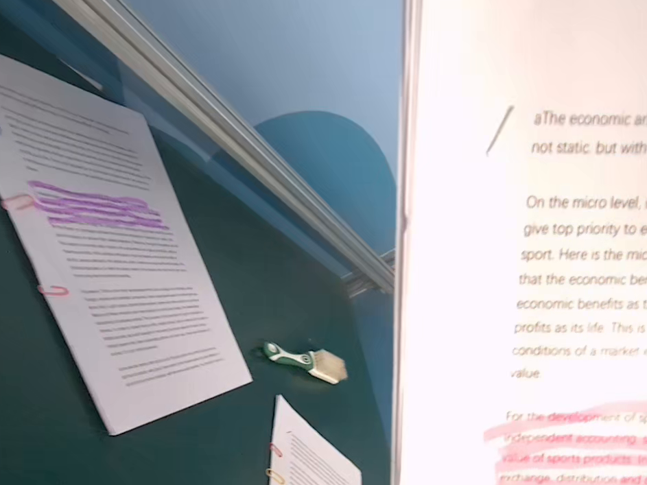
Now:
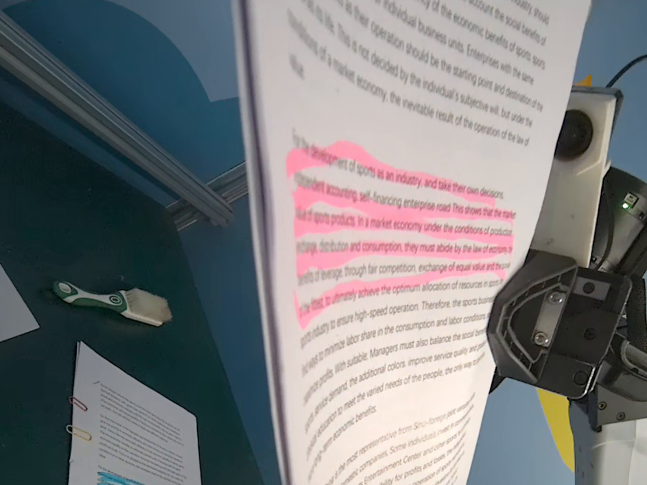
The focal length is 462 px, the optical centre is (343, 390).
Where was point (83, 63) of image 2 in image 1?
[299, 163]
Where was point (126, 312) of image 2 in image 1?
[313, 370]
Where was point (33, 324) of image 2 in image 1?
[248, 378]
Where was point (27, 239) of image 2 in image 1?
[247, 306]
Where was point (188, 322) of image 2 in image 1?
[356, 382]
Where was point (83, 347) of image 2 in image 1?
[281, 400]
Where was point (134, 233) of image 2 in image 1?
[317, 300]
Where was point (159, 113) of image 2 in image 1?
[349, 198]
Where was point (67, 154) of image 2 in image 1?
[275, 236]
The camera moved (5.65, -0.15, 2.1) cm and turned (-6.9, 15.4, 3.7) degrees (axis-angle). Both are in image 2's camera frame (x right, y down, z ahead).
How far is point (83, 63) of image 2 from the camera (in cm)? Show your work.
Match in image 1: (299, 163)
Lens distortion: small, but non-square pixels can throw off triangulation
Estimated depth ≈ 52.9 cm
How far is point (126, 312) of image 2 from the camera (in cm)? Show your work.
Match in image 1: (313, 370)
Lens distortion: small
Corrected for the turn = (313, 370) rotated by (6.9, -15.4, -3.7) degrees = (178, 317)
Shift in x = 178 − 126 = 52 px
Pixels from centre = 178 − 343 = -165 px
Depth = (focal length × move right − pixels from centre × move ahead) / shift = (462 × 5.65 − (-165) × 2.1) / 52 = (2610.3 − (-346.5)) / 52 = 2956.8 / 52 = 56.9 cm
